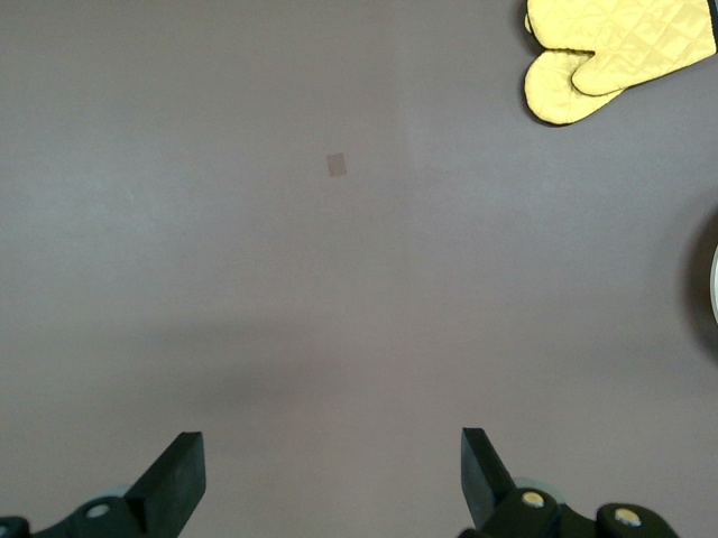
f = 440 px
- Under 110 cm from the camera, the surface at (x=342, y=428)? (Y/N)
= Y
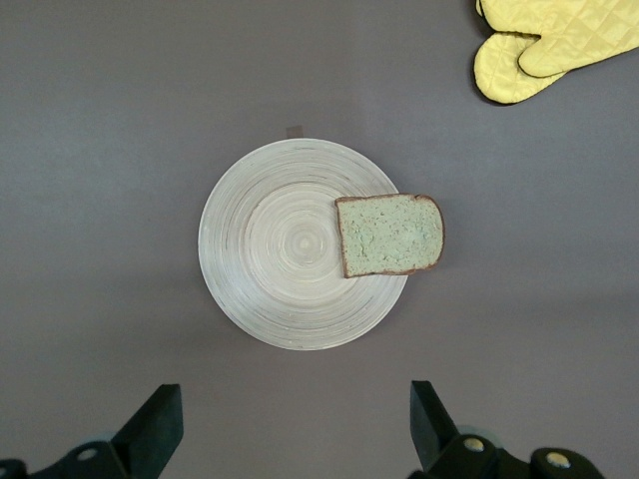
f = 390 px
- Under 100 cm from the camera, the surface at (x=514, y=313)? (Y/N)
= Y
